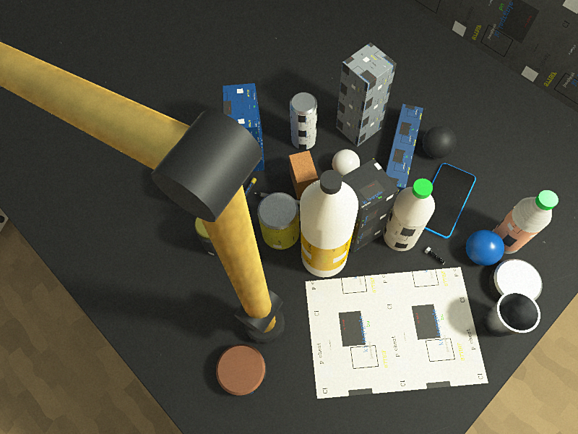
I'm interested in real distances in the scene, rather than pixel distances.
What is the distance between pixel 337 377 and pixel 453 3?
860mm

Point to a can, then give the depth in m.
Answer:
(515, 278), 0.870 m

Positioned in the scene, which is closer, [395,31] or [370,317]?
[370,317]

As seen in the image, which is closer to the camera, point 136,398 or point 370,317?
point 370,317

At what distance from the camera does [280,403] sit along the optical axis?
0.832 meters

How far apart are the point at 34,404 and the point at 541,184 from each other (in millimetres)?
1621

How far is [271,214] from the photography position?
857 millimetres

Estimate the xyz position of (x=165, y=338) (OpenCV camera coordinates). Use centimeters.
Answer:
(-22.6, 22.3, 88.4)

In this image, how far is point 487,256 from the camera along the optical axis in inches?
34.19

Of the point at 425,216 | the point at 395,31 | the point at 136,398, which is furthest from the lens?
the point at 136,398

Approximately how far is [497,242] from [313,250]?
0.341m

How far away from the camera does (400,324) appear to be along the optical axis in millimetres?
879

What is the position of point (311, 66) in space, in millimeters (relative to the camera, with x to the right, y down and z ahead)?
(52, -351, 1127)

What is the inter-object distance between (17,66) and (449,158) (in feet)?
2.672

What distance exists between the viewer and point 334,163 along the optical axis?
972mm

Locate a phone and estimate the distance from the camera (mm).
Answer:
(449, 199), 968 mm

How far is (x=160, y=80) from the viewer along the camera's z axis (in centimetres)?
112.7

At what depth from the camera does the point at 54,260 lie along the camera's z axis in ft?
3.129

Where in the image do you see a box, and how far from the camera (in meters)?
(404, 145), 0.987 meters

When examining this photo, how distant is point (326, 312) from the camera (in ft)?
2.928
